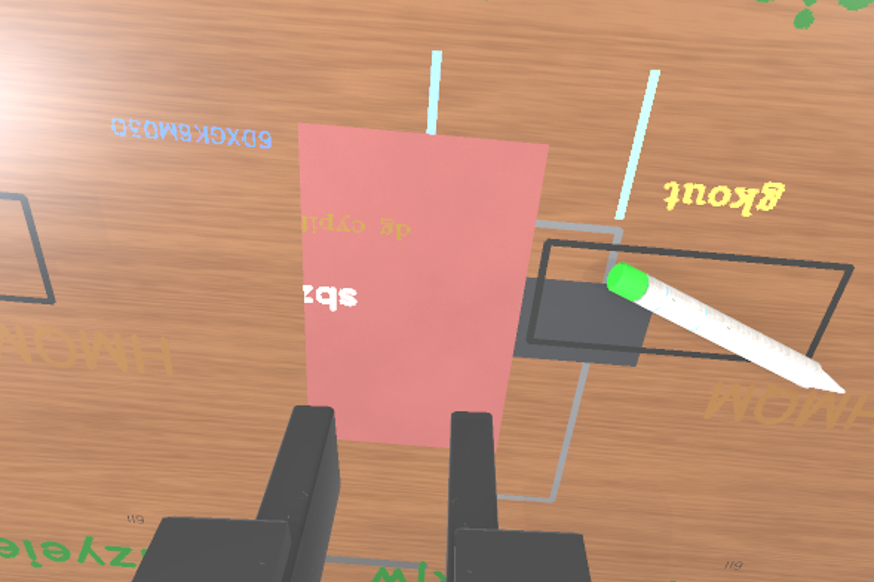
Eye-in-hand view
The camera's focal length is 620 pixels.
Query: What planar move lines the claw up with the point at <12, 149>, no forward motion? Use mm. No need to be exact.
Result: 151mm to the left and 12mm up in the end effector's frame.
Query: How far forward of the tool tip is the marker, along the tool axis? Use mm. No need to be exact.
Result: Around 115mm forward.
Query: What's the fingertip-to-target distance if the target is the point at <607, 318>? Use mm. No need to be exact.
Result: It measures 157mm.
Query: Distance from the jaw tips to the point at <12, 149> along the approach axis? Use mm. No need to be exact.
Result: Around 126mm to go.
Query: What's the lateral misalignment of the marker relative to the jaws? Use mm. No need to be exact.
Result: 113mm to the right, roughly.
